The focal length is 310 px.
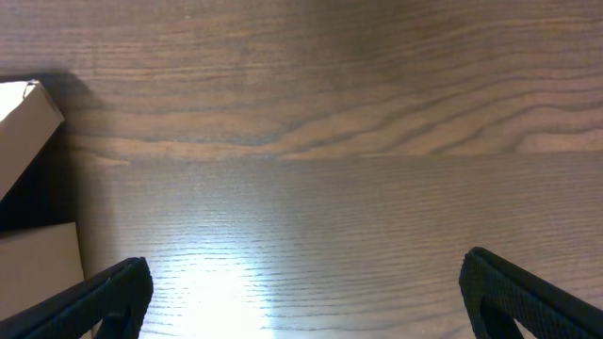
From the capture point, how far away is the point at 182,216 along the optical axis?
287 millimetres

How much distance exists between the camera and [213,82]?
28.1cm

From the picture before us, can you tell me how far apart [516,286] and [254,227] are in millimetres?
237

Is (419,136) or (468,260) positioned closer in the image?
(468,260)

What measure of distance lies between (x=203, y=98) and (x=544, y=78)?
0.315m

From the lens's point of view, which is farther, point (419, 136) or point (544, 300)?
point (419, 136)

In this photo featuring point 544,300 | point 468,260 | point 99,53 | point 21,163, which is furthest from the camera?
point 99,53

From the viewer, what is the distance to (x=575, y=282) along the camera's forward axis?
28.6 cm

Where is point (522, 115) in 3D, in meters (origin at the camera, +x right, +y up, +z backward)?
(0.207, 0.049, -0.281)

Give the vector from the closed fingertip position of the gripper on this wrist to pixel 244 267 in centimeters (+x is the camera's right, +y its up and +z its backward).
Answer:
(-5.1, -5.9, -19.3)

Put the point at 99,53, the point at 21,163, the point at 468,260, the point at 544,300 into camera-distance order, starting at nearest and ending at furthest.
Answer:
the point at 544,300 < the point at 468,260 < the point at 21,163 < the point at 99,53

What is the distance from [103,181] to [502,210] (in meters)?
0.376

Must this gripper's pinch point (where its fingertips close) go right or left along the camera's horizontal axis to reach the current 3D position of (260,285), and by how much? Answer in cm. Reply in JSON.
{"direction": "left", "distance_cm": 3.6}

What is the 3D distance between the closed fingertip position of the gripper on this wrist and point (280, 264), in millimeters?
202

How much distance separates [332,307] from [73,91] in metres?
0.316

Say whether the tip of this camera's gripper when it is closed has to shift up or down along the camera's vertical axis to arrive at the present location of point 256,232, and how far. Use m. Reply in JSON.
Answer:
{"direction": "down", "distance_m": 0.025}

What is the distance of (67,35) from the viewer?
28.0 cm

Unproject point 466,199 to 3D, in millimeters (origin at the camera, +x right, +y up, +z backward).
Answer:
(157, -29, -284)

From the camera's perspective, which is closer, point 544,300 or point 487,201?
point 544,300

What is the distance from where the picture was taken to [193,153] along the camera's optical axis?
0.284 metres

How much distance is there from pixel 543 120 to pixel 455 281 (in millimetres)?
171

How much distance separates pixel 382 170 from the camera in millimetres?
284

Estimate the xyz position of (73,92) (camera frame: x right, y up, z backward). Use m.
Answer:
(-0.211, 0.070, -0.282)

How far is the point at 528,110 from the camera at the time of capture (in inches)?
11.04

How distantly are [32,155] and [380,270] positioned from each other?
31.5 centimetres

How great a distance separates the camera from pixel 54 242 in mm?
262

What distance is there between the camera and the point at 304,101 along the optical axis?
0.923 ft
